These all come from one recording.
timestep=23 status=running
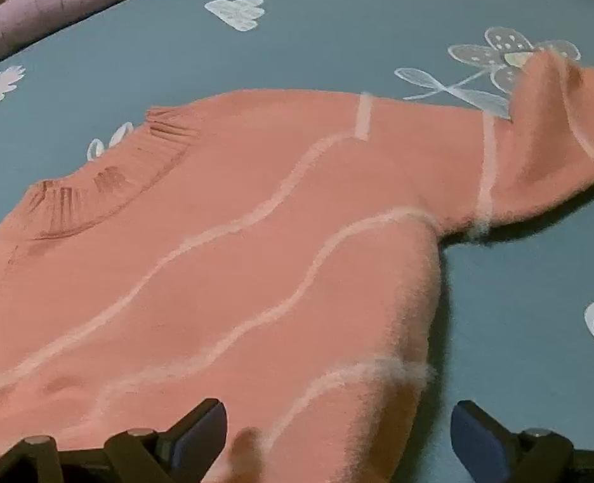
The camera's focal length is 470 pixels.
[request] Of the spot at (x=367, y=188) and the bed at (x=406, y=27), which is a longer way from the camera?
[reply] The bed at (x=406, y=27)
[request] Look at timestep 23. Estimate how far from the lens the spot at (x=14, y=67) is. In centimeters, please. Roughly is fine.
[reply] Approx. 62 cm
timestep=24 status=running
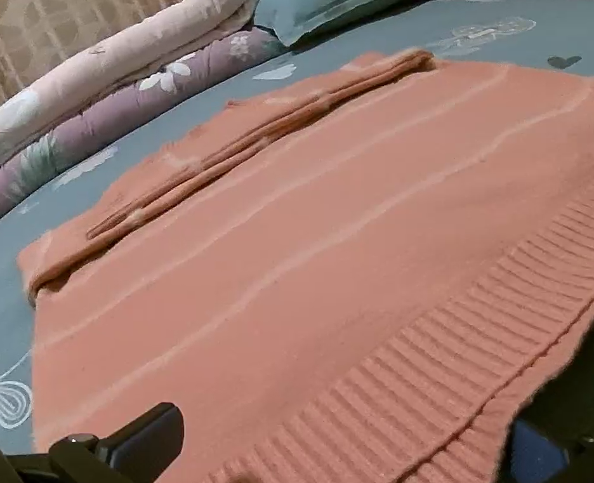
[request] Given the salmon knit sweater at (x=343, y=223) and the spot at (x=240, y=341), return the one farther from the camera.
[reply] The salmon knit sweater at (x=343, y=223)
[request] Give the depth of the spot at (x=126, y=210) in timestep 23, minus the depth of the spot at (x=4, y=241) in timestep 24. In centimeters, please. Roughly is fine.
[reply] -33 cm
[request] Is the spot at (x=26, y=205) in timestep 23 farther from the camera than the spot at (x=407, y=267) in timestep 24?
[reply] Yes
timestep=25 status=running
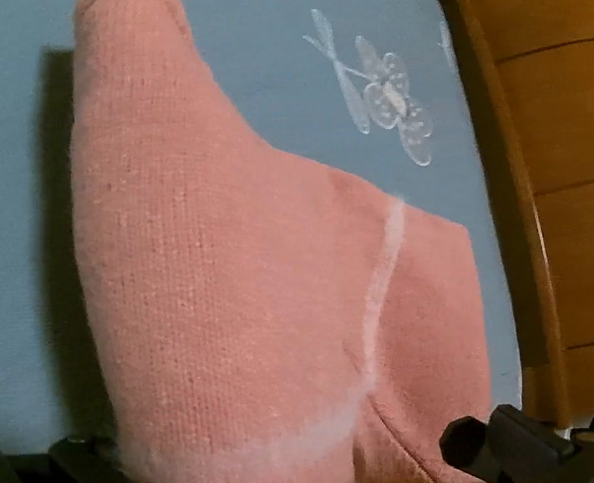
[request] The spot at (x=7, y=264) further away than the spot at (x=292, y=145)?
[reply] No
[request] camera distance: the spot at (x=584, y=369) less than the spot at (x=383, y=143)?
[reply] No
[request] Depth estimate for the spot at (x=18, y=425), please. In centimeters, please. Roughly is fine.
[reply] Approx. 15 cm
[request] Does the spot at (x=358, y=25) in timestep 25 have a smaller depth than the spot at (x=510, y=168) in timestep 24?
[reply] No
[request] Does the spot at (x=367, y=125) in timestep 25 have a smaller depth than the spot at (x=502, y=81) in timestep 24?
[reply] No
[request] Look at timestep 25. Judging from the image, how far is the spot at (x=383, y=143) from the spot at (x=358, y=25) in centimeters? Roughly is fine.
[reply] Approx. 15 cm
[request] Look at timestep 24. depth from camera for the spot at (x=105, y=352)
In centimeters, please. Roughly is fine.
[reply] Approx. 25 cm
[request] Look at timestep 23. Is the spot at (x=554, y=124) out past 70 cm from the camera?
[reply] No
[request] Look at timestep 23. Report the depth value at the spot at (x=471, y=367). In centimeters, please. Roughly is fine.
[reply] Approx. 24 cm
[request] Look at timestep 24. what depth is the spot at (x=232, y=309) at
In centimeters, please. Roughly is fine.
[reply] Approx. 24 cm
